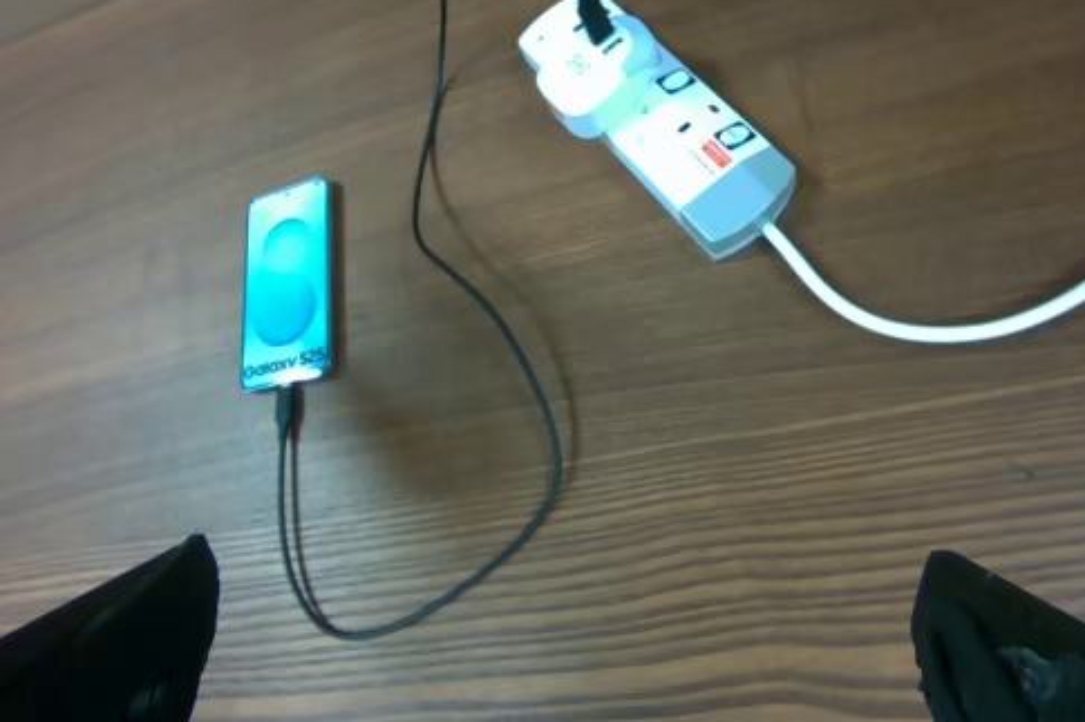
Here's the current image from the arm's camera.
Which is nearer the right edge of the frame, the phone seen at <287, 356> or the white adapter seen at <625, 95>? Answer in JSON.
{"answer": "the white adapter"}

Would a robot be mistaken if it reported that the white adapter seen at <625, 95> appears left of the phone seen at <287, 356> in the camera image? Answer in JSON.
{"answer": "yes"}

